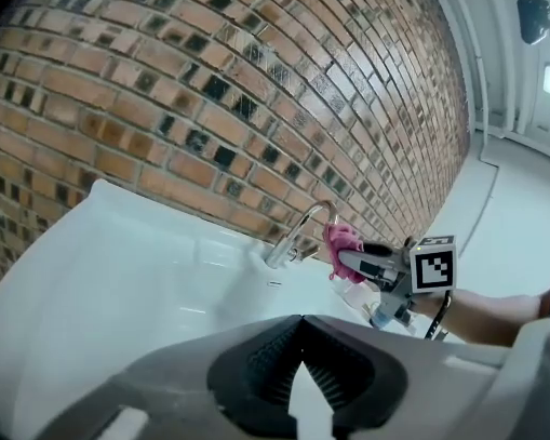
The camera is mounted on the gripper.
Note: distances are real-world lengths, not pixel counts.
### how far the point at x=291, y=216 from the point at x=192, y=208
29 cm

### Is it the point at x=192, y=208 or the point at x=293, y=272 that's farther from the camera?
The point at x=293, y=272

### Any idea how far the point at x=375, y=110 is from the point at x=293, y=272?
64 cm

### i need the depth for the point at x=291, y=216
53 cm

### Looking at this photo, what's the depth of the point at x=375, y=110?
45 cm

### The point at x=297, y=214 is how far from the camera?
53 cm

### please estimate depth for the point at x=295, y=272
55 cm

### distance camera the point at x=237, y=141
37 cm

